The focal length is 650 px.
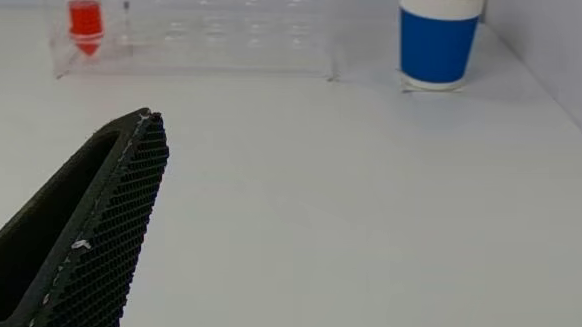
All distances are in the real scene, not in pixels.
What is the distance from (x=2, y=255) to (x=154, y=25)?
52.3 centimetres

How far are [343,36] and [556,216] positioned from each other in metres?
0.332

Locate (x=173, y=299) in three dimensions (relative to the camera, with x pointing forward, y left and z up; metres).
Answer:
(0.340, 0.058, -0.069)

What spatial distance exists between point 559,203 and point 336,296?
0.584 feet

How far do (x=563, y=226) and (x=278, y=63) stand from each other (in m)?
0.294

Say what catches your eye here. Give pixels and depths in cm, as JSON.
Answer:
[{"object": "red test tube", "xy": [86, 14], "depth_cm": 56.1}]

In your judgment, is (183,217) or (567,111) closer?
(183,217)

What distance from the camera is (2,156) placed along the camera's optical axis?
1.497 feet

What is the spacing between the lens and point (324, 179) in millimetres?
438

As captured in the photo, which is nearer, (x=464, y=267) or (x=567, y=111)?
(x=464, y=267)

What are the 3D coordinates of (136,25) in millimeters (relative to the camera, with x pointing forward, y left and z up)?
(585, 133, 121)

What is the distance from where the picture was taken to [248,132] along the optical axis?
49.0cm

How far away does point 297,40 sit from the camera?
59.5cm

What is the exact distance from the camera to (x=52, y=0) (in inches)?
21.81

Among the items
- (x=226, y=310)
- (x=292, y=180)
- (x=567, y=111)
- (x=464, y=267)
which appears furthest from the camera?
(x=567, y=111)

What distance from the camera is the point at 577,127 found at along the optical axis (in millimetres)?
512

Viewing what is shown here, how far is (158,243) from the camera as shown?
378 millimetres

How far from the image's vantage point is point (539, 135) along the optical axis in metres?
0.499
